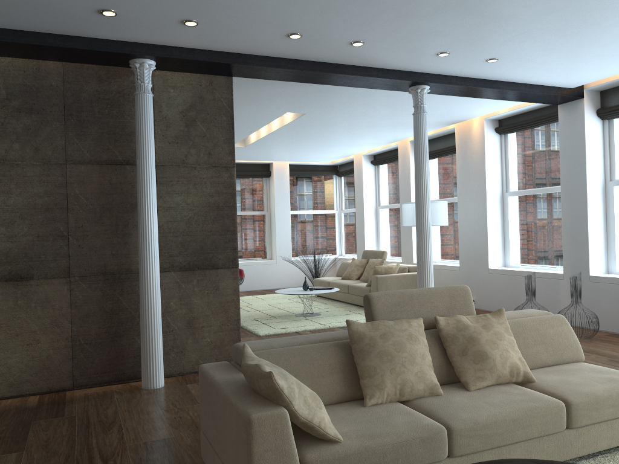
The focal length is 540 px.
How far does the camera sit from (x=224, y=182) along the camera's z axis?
529 cm

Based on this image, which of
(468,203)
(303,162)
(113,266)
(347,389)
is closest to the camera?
(347,389)

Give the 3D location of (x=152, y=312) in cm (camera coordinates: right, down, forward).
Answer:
(-138, 71, 471)

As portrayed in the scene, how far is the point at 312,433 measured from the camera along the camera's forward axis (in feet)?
7.78

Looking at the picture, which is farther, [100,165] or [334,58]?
[334,58]

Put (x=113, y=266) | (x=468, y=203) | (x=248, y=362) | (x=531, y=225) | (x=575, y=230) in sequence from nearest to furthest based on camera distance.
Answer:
(x=248, y=362)
(x=113, y=266)
(x=575, y=230)
(x=531, y=225)
(x=468, y=203)

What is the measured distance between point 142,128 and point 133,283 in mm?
1411

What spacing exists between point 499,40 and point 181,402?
13.6 ft

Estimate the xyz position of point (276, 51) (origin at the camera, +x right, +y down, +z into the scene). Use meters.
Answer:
(-0.30, -1.65, 4.92)

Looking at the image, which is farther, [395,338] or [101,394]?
[101,394]

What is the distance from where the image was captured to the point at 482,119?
8356mm

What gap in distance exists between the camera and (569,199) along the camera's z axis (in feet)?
22.7

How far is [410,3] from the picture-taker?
13.0 feet

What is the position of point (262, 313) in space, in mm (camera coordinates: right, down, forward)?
(-781, 1337, 8818)

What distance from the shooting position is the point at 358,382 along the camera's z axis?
300cm

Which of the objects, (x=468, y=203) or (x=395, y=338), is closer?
(x=395, y=338)

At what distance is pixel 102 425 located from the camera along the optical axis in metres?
3.82

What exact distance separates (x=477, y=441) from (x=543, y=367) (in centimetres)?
116

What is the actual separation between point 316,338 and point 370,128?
6.17 m

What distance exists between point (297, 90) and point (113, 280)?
3022mm

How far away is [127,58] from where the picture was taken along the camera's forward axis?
4673 mm

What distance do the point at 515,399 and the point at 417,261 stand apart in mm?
3075

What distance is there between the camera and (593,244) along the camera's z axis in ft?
22.0
